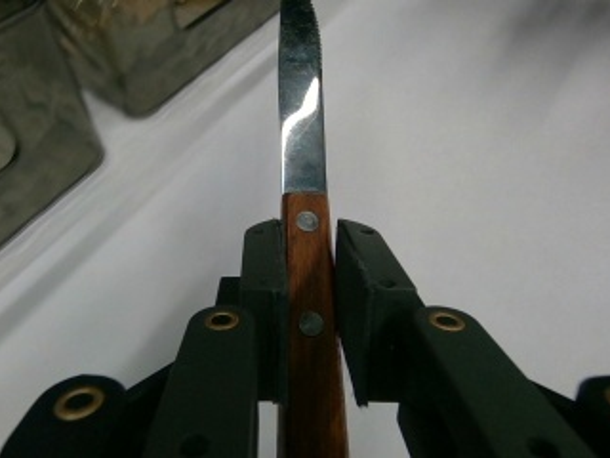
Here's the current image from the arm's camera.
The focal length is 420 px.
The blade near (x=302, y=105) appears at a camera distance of 12 centimetres.
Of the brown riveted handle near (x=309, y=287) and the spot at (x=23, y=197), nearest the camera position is the brown riveted handle near (x=309, y=287).
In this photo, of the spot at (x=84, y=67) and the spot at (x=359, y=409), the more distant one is the spot at (x=84, y=67).
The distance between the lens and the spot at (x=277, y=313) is 7 centimetres.
